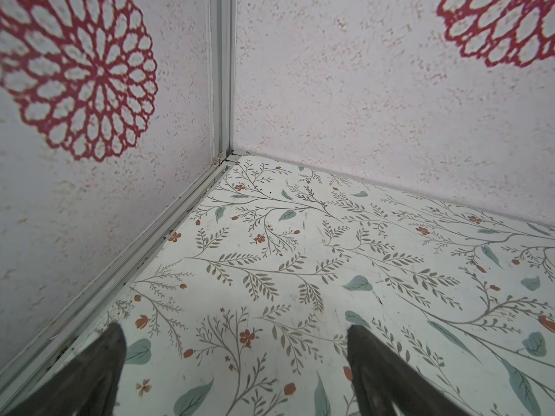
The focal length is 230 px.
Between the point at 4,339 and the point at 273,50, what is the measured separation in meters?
0.491

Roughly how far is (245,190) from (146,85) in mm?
190

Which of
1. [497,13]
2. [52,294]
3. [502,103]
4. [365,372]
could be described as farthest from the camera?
[502,103]

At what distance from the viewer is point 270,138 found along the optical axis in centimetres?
48.1

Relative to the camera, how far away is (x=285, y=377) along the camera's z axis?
18.9cm

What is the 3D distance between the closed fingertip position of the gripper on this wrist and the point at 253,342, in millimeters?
126

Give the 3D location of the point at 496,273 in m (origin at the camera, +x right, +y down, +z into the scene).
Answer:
(0.243, 0.069, 0.312)

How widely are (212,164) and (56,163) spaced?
1.019 ft

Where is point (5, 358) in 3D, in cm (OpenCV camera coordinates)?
(-26.0, 13.6, 18.3)

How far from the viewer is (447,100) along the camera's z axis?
0.382m

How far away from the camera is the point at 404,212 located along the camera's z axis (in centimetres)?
37.6

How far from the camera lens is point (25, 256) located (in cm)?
18.2

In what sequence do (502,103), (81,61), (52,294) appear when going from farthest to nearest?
(502,103) → (52,294) → (81,61)

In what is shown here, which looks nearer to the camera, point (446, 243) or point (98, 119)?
point (98, 119)

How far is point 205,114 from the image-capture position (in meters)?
0.427

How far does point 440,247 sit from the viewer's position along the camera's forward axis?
33.1 cm

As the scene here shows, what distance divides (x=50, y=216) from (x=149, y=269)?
0.107 metres

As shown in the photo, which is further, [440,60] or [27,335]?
[440,60]

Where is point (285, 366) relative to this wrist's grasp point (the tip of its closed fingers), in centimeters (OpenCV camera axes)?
(2.1, 7.1, 10.2)

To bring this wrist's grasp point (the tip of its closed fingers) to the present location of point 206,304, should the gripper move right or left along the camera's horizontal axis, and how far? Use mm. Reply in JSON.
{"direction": "left", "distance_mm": 54}

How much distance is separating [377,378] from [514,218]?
48.2cm

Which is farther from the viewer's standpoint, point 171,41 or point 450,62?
point 450,62

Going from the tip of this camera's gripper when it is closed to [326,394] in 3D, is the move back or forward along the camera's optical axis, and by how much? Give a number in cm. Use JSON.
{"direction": "forward", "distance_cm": 9.4}

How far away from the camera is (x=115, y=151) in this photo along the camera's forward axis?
25.1 cm

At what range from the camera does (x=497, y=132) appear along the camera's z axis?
392 mm

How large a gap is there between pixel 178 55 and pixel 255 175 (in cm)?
20.4

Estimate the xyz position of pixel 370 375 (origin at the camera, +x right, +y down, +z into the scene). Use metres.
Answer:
(0.031, 0.055, 0.089)
